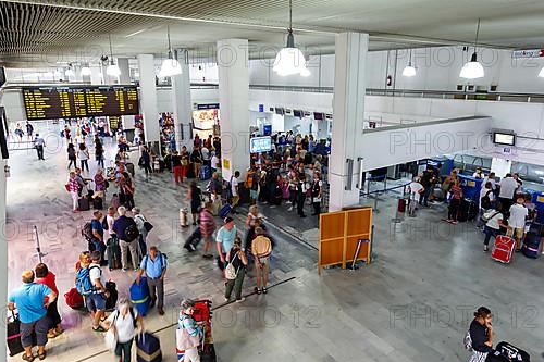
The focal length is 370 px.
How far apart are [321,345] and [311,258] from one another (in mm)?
2751

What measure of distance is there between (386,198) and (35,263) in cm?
982

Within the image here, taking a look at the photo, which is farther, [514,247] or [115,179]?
[115,179]

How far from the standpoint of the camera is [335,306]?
251 inches

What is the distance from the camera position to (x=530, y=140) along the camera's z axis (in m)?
10.5

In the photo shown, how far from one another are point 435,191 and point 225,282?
807cm

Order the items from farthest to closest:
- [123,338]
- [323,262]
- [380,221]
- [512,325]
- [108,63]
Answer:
[108,63] > [380,221] > [323,262] > [512,325] > [123,338]

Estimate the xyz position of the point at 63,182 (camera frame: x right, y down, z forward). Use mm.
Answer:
(-7823, 35, 14170)

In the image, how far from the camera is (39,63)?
23.1 metres

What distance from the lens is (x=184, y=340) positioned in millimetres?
4627

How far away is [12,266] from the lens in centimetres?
765

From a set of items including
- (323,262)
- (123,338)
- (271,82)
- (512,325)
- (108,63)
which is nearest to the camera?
(123,338)

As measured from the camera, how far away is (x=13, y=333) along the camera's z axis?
5.08 m

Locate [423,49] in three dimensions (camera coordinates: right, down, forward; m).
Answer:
(6.30, -5.46, 15.26)

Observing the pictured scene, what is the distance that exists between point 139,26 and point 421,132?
7.04 m

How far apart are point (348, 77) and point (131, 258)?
5.82 meters

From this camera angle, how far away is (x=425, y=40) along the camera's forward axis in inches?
387

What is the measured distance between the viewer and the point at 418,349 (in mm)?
5358

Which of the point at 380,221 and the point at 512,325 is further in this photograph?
the point at 380,221

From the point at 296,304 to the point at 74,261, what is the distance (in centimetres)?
480

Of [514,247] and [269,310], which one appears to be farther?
[514,247]

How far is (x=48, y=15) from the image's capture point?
245 inches

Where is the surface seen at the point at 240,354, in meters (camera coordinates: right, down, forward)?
(-0.43, 2.43, 5.27)
